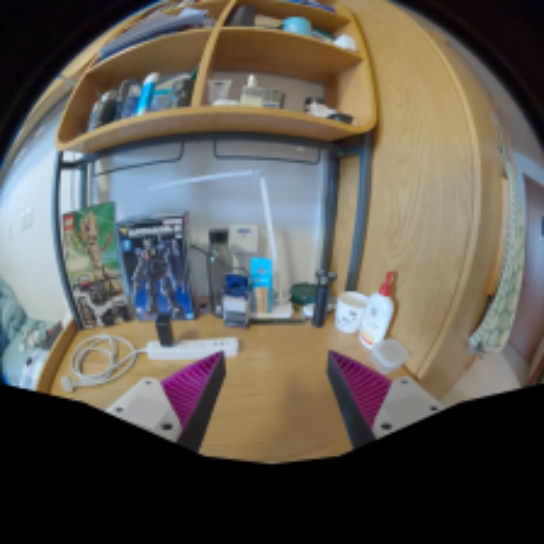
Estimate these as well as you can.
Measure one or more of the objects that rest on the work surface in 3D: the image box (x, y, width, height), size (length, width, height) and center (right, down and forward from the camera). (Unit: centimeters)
1. white power strip: [146, 338, 92, 21]; [22.3, 3.1, 2.8]; [-19.0, 18.6, 44.8] cm

